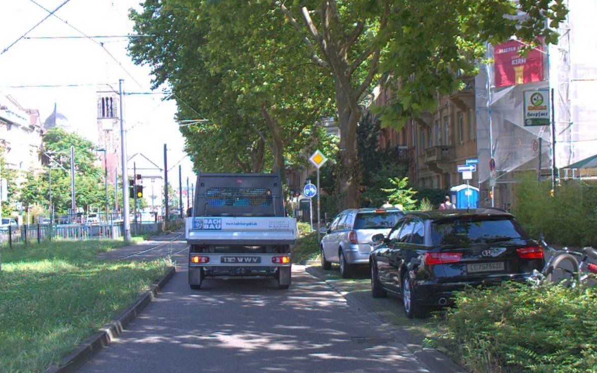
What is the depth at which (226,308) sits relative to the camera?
13.5m

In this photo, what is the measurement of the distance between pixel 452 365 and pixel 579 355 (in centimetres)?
165

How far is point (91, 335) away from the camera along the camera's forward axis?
9329 millimetres

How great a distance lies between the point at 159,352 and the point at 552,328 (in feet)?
14.0

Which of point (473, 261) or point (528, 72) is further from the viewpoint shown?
point (528, 72)

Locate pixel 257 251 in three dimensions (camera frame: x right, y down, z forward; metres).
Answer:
(-0.88, 1.31, 17.59)

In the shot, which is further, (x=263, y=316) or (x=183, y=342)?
(x=263, y=316)

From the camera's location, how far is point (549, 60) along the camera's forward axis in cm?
4027

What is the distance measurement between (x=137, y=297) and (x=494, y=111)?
31.8m

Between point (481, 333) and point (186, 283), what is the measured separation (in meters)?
10.9

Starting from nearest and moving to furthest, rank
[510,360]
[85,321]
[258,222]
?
[510,360]
[85,321]
[258,222]

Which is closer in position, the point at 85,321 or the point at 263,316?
the point at 85,321

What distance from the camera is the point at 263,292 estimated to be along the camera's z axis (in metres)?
16.0

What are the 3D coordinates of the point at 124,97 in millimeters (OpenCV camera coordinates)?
(-8550, -4161, 40243)

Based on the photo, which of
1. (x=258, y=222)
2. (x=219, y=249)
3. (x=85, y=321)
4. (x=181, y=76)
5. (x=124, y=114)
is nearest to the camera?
(x=85, y=321)

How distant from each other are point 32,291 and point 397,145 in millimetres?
54823

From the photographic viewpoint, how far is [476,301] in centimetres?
784

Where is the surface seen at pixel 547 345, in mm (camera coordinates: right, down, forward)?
(1935, 1181, 6587)

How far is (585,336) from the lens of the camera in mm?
6361

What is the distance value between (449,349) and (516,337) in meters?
1.89

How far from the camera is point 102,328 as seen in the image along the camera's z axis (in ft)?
33.6

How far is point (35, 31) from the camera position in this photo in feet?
67.5

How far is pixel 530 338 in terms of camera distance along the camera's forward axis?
6.78m
